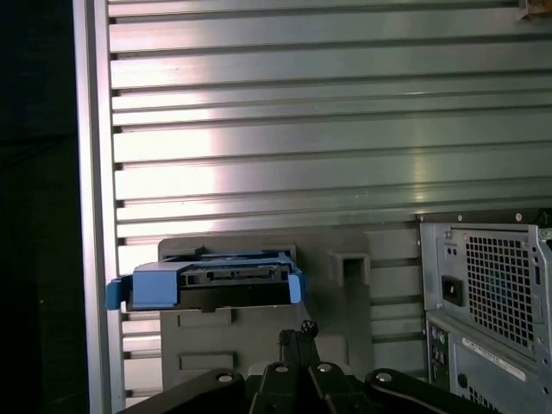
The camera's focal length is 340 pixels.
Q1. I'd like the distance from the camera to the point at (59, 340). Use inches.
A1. 46 in

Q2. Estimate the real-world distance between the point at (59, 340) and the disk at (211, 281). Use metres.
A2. 1.25 m

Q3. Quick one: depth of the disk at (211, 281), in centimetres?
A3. 21 cm

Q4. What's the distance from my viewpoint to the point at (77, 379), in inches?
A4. 45 in

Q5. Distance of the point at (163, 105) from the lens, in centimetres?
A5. 36 cm

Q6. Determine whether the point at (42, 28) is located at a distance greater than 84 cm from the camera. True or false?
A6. true

